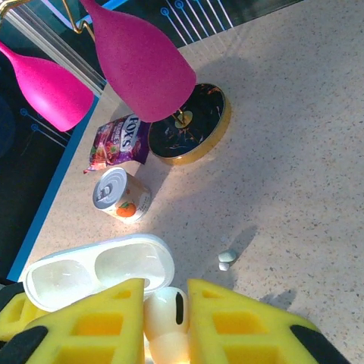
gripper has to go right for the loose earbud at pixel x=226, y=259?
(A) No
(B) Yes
(B)
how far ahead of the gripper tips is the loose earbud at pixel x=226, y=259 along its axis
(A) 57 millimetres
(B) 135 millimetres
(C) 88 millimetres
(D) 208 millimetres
(D)
